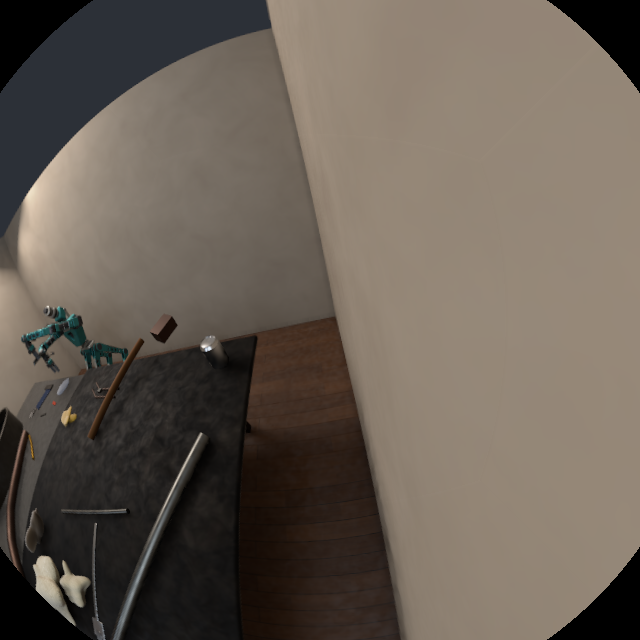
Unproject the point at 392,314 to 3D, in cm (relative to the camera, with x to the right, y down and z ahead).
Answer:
(6.7, -0.5, 21.1)

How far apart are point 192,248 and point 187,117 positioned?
3.695ft

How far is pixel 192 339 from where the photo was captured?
2.368 metres

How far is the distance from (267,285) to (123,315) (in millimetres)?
1815

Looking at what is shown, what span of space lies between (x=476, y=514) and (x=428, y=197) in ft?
0.539

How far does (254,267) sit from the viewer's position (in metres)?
1.956

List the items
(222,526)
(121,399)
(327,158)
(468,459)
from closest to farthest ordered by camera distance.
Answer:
(468,459) < (327,158) < (222,526) < (121,399)

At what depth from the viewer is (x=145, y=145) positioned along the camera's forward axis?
3.777ft

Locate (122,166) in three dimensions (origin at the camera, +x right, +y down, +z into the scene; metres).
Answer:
(-1.673, -1.300, 1.194)

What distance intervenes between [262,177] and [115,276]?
1.826m

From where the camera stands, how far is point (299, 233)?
5.958 ft

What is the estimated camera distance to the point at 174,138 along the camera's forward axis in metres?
1.187

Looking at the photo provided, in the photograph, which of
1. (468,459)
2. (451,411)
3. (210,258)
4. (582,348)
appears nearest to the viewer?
(582,348)

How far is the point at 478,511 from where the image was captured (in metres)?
0.074

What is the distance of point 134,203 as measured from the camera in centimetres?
142.4

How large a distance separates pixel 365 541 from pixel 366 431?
2.189ft

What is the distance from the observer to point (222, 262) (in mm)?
1891

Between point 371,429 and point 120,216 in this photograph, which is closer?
point 371,429

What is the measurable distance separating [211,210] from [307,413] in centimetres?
170.6

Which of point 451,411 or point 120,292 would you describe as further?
point 120,292

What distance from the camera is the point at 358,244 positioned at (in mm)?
301

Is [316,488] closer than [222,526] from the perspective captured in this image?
No

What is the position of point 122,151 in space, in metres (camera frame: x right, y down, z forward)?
(-1.654, -1.411, 1.113)
